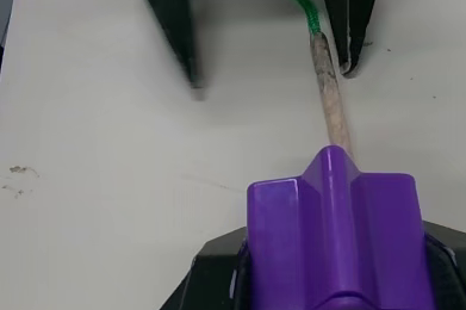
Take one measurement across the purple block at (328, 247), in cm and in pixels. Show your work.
Real size ≈ 3.0 cm
Endpoints: (251, 251), (423, 243)
Size in pixels = sqrt((423 - 251)^2 + (251 - 243)^2) = 172 px
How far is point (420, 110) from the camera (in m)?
0.114
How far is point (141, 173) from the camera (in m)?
0.110
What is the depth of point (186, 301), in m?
0.068
